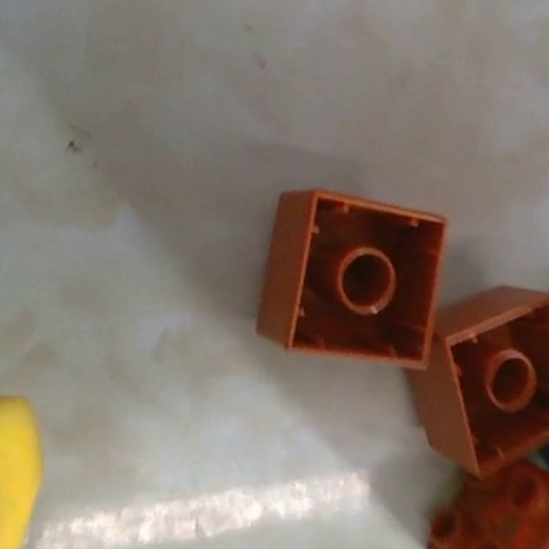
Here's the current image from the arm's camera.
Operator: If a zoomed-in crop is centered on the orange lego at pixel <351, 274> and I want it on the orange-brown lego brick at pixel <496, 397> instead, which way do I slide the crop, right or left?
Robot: right
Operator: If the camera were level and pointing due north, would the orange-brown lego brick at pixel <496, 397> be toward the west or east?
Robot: east
